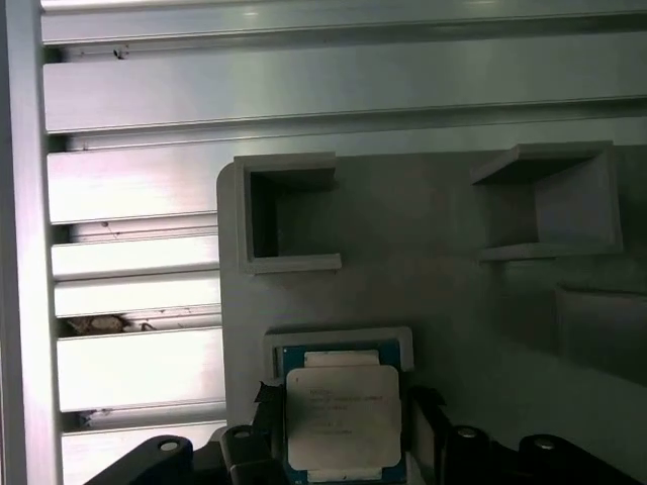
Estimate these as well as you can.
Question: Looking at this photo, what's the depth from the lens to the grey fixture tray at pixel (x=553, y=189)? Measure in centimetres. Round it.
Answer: 16 centimetres

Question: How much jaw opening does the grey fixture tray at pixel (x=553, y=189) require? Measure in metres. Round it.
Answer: 0.05 metres

